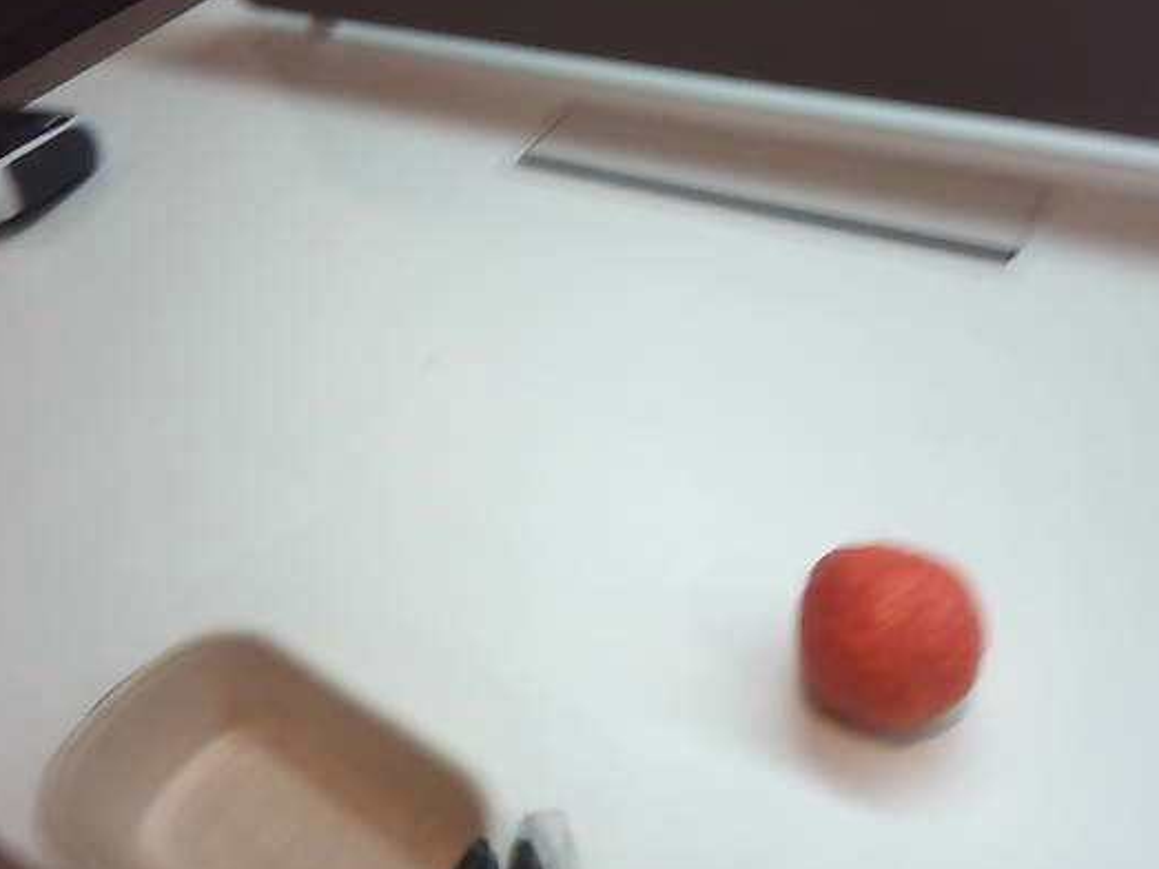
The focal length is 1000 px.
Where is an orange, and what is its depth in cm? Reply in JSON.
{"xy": [891, 637], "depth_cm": 38.2}
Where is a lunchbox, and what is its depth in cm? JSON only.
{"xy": [249, 814], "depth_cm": 42.8}
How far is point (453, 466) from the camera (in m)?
0.562
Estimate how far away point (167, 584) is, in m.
0.523
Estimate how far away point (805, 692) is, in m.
0.441
